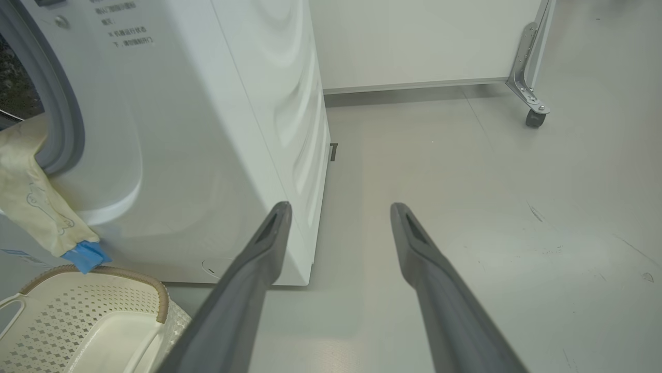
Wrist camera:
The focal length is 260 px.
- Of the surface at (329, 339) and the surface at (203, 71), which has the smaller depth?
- the surface at (203, 71)
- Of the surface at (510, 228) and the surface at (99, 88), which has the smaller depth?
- the surface at (99, 88)
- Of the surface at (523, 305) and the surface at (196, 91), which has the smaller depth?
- the surface at (196, 91)
